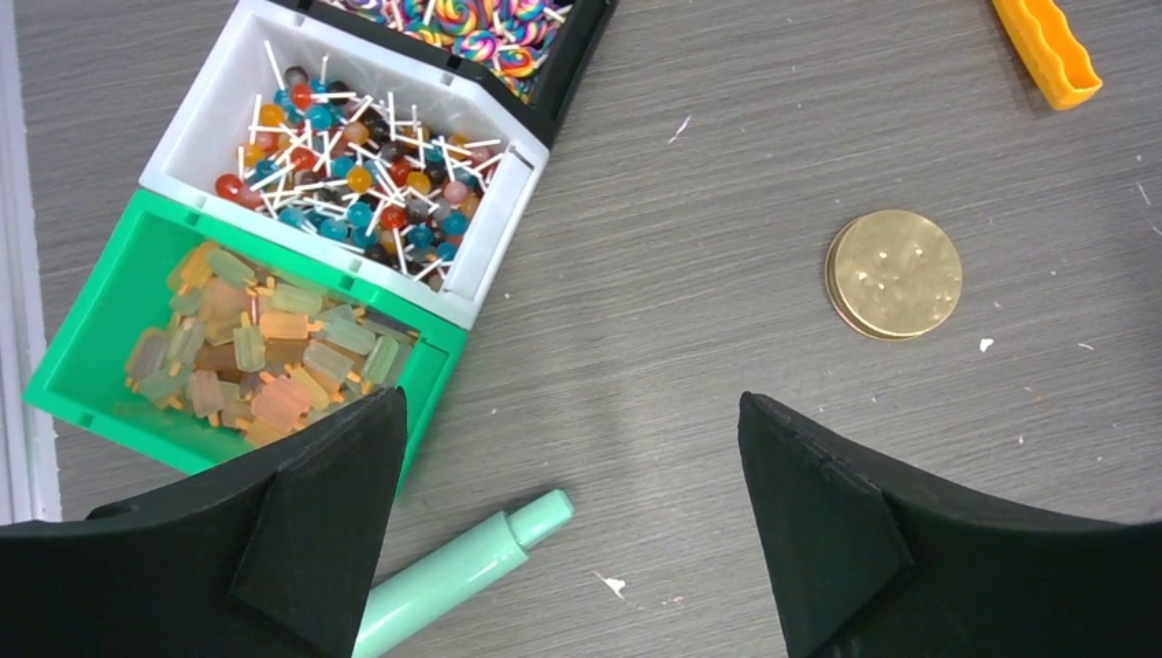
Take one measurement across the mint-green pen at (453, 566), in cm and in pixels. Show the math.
True size ≈ 3.1 cm
Opposite edges: (441, 547), (472, 595)
Size in pixels = √((472 − 441)² + (595 − 547)²) = 57 px
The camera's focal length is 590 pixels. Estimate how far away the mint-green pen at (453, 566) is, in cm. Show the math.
Distance from the camera = focal length × true size / size in pixels = 590 × 3.1 / 57 = 32.1 cm
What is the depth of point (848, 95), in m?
0.399
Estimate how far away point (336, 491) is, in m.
0.108
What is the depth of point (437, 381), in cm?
33.4
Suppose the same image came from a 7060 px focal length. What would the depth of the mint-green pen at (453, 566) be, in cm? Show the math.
Distance from the camera = focal length × true size / size in pixels = 7060 × 3.1 / 57 = 384.0 cm
